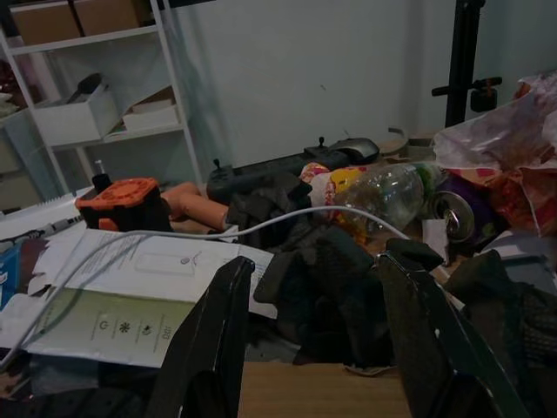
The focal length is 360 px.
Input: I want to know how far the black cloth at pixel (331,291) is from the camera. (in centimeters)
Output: About 22.3 centimeters from the camera.
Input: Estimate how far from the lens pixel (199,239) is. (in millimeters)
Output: 293 millimeters from the camera.
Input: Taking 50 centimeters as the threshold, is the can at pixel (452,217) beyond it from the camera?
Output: no
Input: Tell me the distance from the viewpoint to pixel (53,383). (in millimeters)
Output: Close to 238 millimeters.
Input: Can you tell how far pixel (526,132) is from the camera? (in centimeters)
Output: 31.8 centimeters from the camera.
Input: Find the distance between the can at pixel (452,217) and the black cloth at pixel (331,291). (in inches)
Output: They're about 7.8 inches apart.
